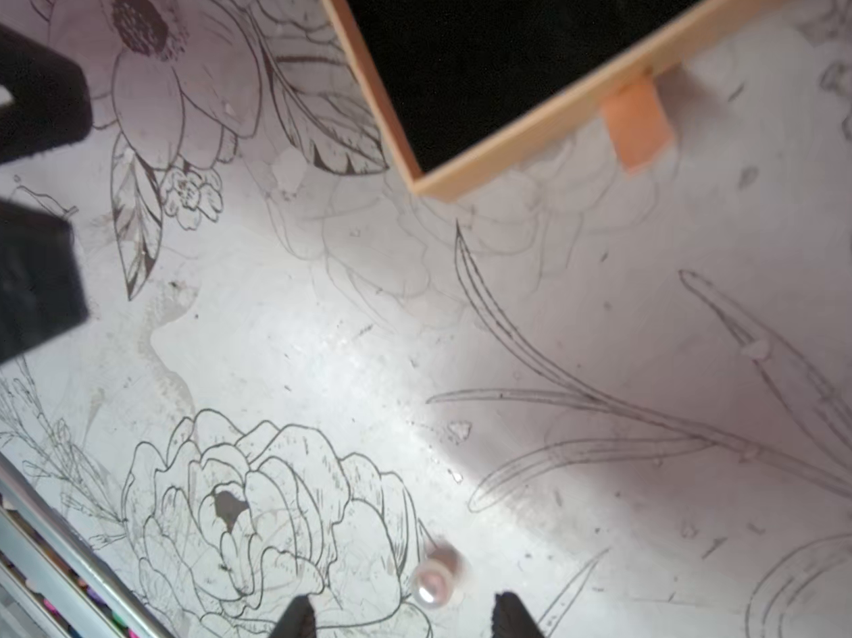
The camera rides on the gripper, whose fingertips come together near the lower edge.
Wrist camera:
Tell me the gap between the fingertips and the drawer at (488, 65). About 11.0 centimeters
